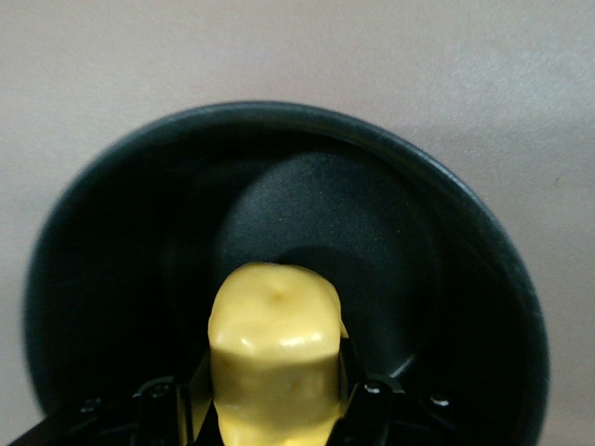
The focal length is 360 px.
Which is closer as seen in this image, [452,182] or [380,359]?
[452,182]

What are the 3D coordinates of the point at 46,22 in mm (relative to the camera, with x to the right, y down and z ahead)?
(-132, -106, 187)

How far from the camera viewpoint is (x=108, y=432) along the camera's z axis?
103 millimetres

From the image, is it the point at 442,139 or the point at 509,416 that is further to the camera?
the point at 442,139

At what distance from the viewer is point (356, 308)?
193 millimetres

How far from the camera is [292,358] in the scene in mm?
141

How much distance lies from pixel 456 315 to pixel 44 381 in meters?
0.174

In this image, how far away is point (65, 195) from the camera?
0.125 m

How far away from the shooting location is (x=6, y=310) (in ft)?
0.750

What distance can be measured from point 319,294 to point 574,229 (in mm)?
128

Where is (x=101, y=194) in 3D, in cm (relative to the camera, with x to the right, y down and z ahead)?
(-7.1, -1.1, 12.8)

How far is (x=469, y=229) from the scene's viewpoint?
0.314ft

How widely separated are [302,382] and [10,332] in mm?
209

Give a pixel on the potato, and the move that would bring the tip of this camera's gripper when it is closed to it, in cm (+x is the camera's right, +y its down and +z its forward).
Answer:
(273, 357), offset (0.1, -0.8, -2.4)

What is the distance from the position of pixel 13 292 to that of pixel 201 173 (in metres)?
0.156

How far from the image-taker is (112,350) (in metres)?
0.157

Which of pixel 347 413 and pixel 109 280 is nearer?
pixel 347 413

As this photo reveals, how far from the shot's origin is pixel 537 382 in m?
0.101
